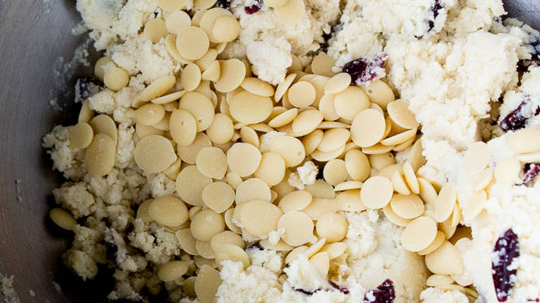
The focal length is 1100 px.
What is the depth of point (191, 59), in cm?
36.3
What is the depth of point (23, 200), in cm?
36.0
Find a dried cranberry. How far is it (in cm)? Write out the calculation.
Pixel: (503, 264)
Edges: (500, 300), (507, 230)
Size in the image = √((507 − 500)² + (300 − 230)²) = 70 px
Physical size ≈ 2.0 cm
Distance from the camera = focal length × physical size / size in the image = 1100 × 2.0 / 70 = 31.4 cm
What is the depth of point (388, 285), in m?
0.32
